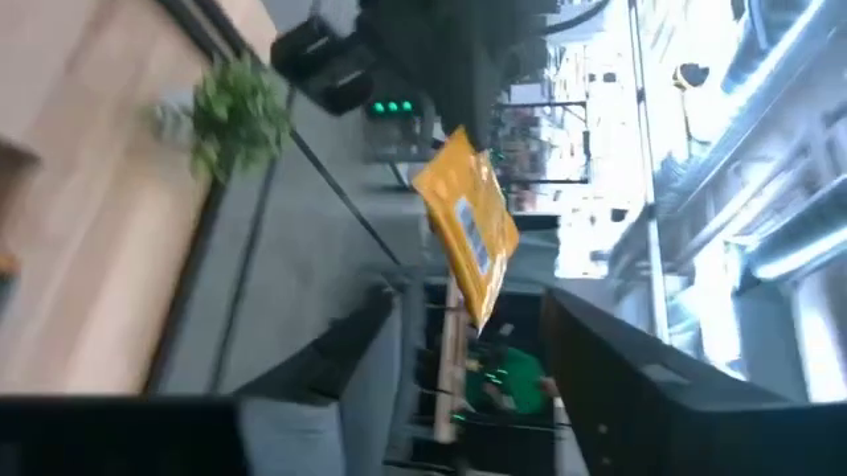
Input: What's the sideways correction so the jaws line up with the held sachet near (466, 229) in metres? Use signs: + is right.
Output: 0.008
